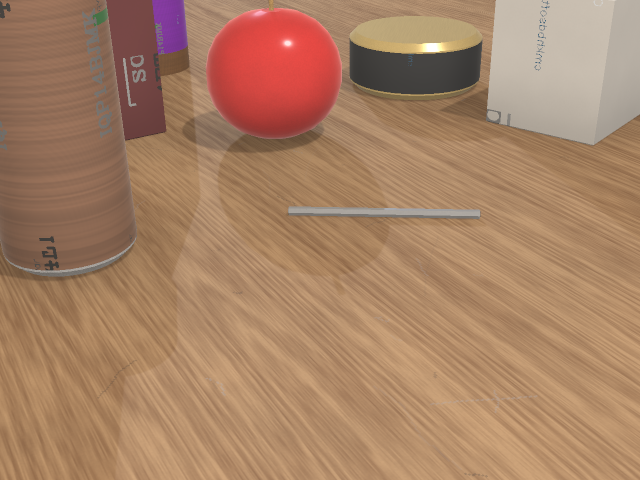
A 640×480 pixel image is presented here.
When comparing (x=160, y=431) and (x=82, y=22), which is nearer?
(x=160, y=431)

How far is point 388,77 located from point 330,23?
218mm

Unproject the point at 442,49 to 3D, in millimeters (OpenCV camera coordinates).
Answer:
(73, -114, 487)

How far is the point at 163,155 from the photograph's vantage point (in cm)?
42.7

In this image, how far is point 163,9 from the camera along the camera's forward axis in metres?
0.54

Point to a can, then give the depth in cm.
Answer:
(415,57), 48.7 cm

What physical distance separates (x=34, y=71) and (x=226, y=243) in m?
0.10

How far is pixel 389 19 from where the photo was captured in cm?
54.7

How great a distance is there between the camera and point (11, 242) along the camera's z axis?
12.16 inches

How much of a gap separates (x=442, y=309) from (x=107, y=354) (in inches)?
4.59

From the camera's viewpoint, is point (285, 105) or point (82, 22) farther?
point (285, 105)

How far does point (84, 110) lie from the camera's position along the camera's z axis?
28.9 centimetres

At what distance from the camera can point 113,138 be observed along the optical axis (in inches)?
11.98

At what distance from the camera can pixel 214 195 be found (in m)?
0.38

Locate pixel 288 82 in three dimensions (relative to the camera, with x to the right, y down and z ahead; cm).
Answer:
(-1.6, -7.9, 40.5)

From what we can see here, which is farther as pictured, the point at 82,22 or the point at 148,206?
the point at 148,206

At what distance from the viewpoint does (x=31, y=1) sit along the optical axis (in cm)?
26.5

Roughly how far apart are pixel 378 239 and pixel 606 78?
0.544ft
